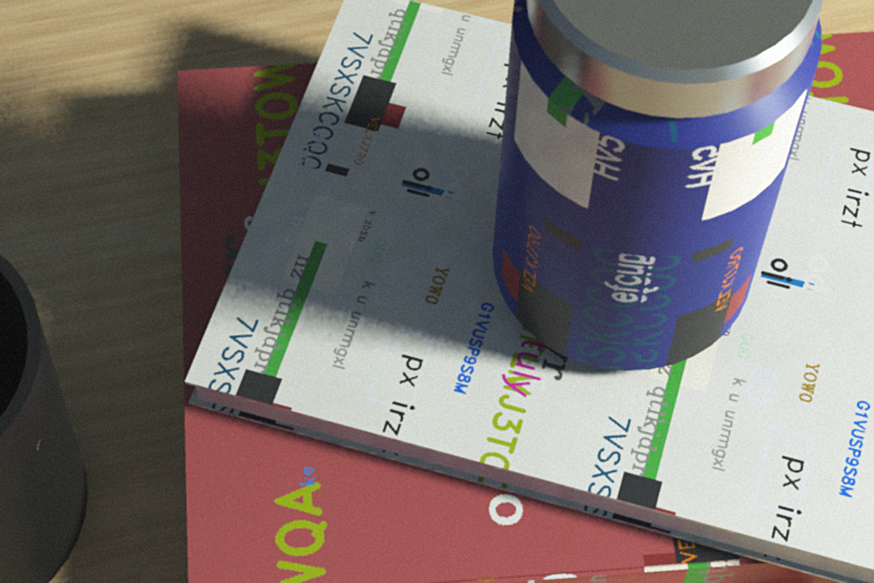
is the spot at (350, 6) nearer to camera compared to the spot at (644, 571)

no

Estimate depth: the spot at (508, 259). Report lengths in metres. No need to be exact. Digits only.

0.46

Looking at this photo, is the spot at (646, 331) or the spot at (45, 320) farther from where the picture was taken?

spot at (45, 320)

